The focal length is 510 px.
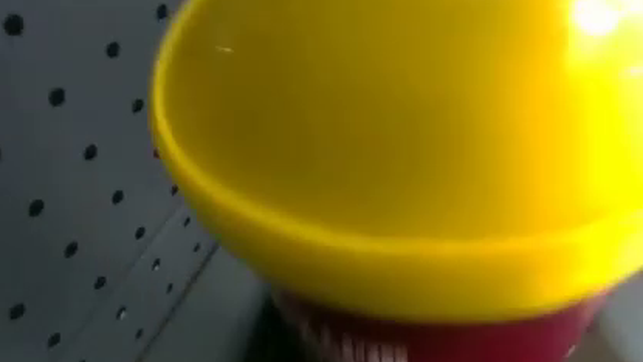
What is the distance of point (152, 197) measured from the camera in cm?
21.5

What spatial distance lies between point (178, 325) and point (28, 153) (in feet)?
0.39

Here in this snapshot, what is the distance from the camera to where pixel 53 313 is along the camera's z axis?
0.18 metres

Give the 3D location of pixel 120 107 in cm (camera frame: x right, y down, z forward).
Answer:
(-6.9, -2.5, 18.4)

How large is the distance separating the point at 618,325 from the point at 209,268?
207 mm

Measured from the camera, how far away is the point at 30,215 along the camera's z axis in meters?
0.16

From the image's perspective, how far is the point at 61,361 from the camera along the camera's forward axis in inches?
7.58

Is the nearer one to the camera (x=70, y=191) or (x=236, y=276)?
(x=70, y=191)

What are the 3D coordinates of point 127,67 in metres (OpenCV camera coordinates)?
(-0.066, -0.039, 0.182)

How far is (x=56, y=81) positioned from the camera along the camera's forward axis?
0.16 meters

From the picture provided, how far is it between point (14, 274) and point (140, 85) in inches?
2.91

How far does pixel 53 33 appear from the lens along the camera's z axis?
153 millimetres

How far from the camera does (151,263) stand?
0.23 m

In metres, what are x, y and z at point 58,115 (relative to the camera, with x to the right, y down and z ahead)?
(-0.079, -0.020, 0.161)

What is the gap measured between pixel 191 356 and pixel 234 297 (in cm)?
3.4

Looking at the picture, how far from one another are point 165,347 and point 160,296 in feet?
0.08

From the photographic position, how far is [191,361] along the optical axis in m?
0.23

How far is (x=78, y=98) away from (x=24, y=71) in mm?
20

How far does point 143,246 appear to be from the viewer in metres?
0.22

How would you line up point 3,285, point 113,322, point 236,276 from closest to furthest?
point 3,285 → point 113,322 → point 236,276

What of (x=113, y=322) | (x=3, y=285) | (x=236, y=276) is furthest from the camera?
(x=236, y=276)
